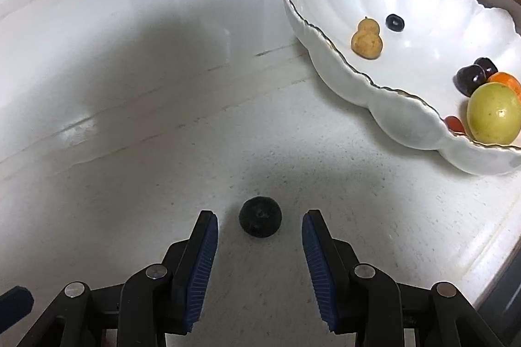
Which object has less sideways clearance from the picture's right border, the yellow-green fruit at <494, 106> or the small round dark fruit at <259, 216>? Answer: The yellow-green fruit
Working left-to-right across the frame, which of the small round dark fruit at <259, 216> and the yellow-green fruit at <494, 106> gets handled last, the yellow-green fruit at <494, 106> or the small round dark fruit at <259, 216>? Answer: The yellow-green fruit
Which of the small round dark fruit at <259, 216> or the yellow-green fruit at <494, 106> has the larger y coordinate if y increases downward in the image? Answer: The small round dark fruit
